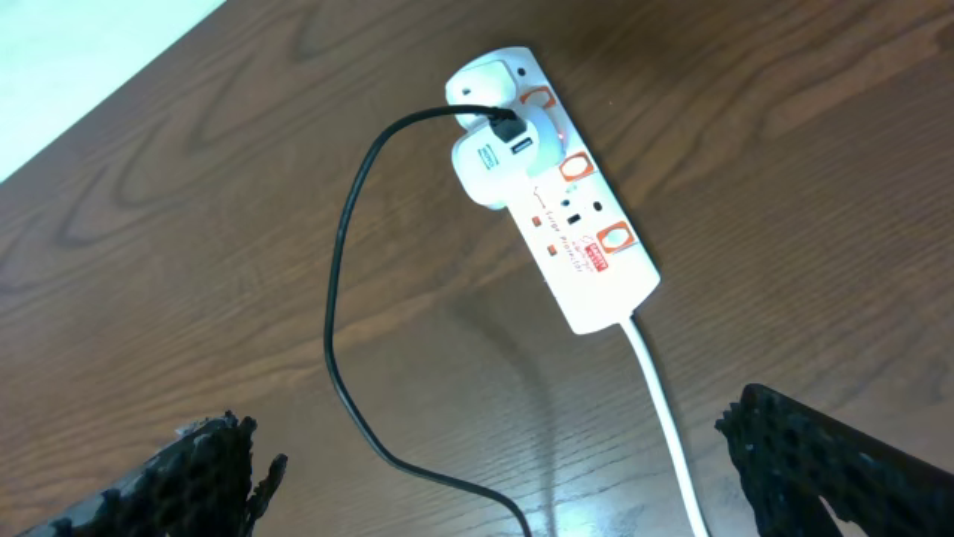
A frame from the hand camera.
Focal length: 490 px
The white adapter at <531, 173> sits 227 millimetres from the gripper's fingertips.
